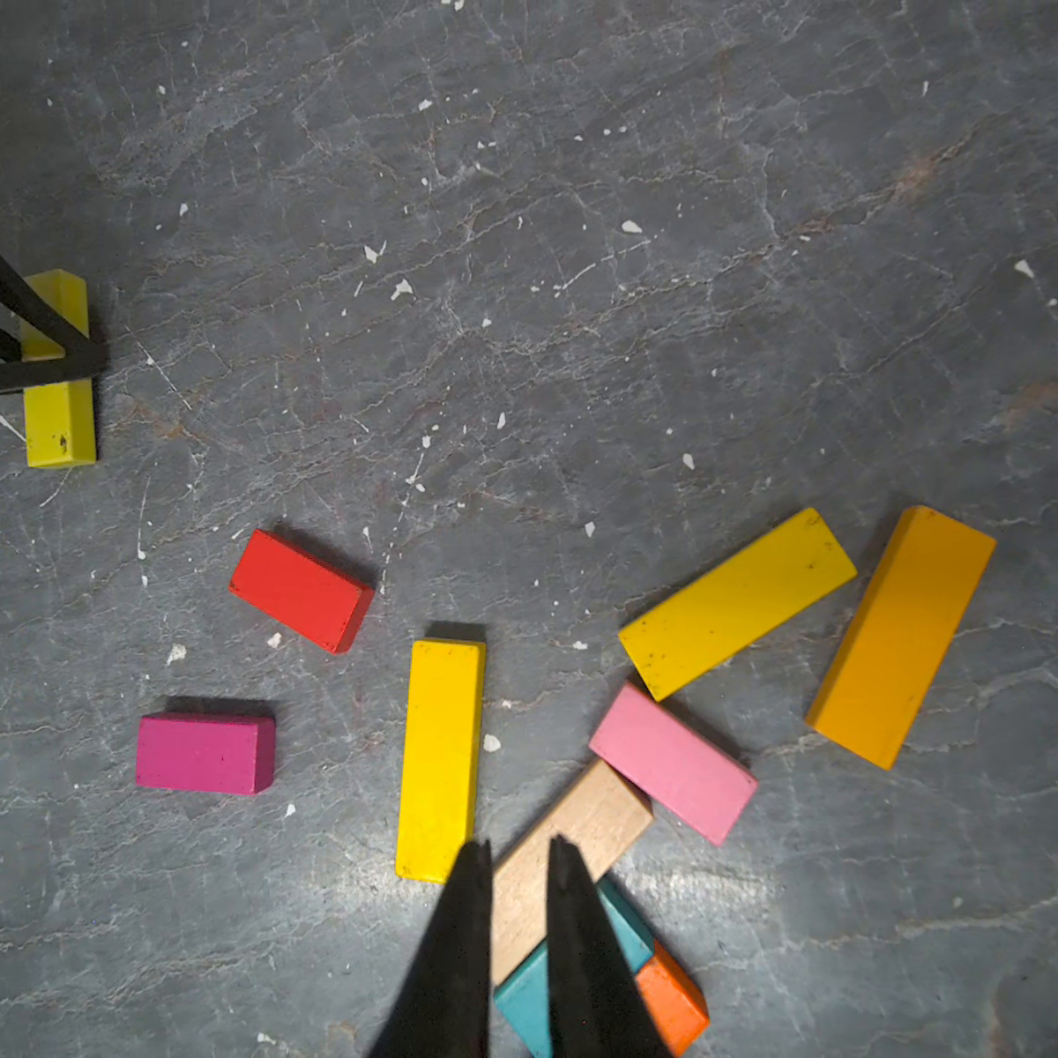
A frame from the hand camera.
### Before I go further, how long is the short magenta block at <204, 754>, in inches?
2.5 inches.

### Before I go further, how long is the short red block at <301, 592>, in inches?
2.5 inches.

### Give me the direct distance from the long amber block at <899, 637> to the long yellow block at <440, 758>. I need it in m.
I get 0.188 meters.

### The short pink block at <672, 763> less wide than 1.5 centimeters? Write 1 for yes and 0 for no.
0

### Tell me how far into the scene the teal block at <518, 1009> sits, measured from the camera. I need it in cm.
Somewhere near 23.3 centimeters.

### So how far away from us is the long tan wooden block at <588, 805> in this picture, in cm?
Somewhere near 23.8 centimeters.

